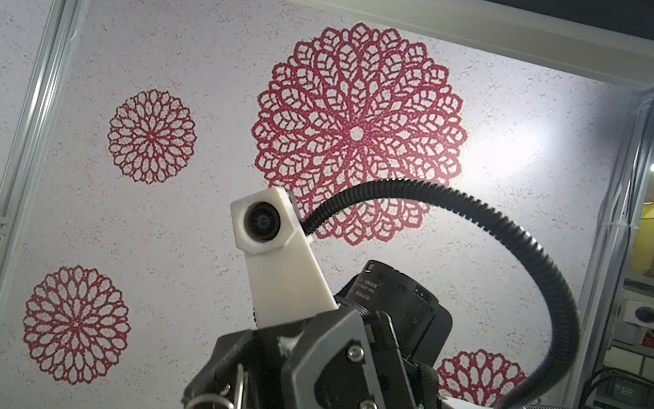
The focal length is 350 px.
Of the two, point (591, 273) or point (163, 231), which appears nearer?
point (163, 231)

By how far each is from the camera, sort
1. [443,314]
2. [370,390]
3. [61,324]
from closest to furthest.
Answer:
1. [370,390]
2. [443,314]
3. [61,324]

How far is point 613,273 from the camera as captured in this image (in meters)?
0.721

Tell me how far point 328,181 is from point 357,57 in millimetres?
222

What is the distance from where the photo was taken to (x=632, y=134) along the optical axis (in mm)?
766

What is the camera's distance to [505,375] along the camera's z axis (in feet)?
2.256

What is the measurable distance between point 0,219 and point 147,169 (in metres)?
0.273

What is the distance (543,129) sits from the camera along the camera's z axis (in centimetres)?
74.8

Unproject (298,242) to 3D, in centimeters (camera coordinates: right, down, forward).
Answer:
(-1.8, 2.0, 19.6)

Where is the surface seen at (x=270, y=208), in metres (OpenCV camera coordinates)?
(-0.034, 0.002, 0.200)

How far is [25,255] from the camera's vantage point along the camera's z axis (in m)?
0.532

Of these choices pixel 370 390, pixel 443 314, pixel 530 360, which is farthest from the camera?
pixel 530 360

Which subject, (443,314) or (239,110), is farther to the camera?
(239,110)

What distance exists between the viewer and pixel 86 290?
550 millimetres

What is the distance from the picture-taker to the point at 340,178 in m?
0.667

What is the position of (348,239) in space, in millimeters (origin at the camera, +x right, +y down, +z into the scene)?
(30, 62, 657)

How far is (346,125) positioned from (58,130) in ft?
1.787

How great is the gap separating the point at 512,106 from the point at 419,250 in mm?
293

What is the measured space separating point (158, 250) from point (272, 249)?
482 mm

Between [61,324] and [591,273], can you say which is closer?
[61,324]

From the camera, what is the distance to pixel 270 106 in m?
0.657

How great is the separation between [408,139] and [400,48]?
0.521 ft

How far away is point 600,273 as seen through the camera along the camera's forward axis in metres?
0.720
